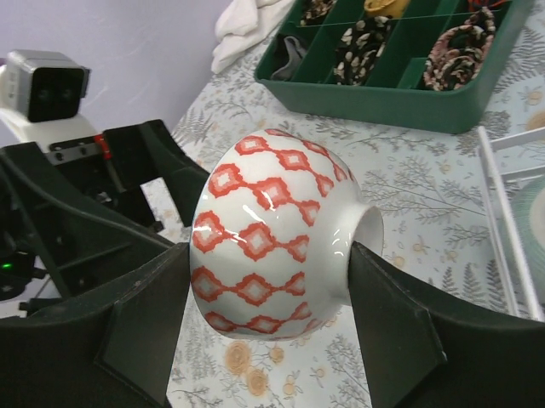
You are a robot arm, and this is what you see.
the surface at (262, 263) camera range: 13.0 cm.
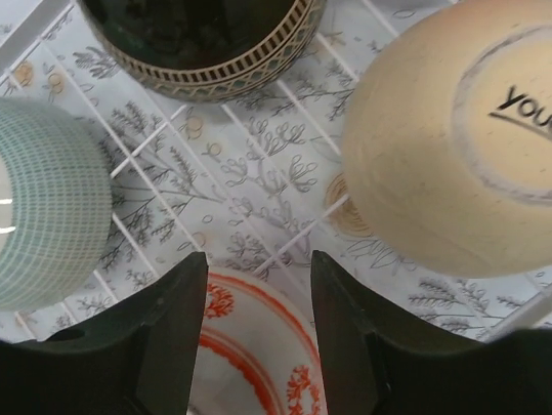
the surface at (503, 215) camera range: 11.8 cm.
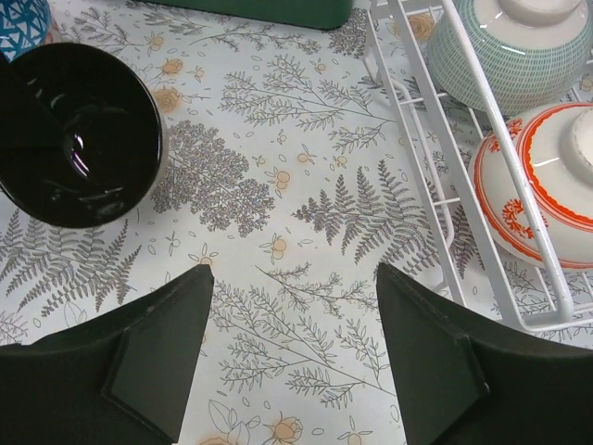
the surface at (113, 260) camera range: 29.8 cm.
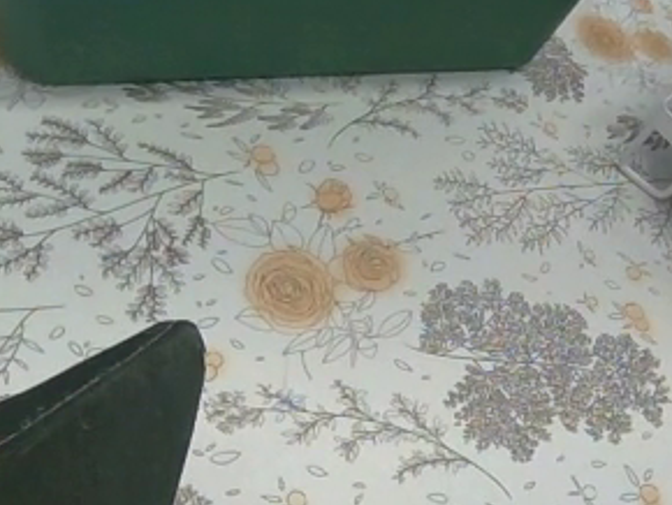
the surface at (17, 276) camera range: 37.5 cm.
